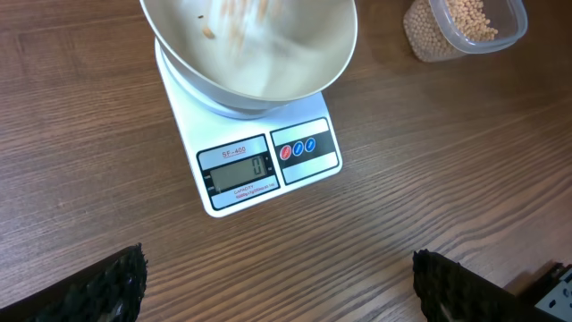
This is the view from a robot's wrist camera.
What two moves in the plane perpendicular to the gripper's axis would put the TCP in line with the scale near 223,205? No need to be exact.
57 millimetres to the left, 78 millimetres down
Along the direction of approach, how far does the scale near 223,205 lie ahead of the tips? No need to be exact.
147 millimetres
